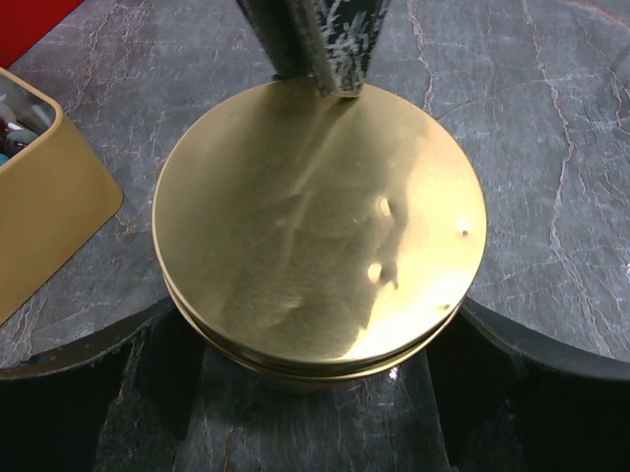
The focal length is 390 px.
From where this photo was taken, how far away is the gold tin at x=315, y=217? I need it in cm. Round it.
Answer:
Estimated at 9 centimeters.
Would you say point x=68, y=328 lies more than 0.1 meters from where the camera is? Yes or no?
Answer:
Yes.
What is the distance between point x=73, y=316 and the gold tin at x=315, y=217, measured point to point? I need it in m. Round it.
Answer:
It's about 0.12 meters.
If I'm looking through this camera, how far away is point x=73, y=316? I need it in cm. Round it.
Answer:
Depth: 15 centimeters.
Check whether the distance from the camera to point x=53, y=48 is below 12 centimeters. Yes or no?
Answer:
No.
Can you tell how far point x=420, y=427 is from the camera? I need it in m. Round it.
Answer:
I'd estimate 0.13 meters.
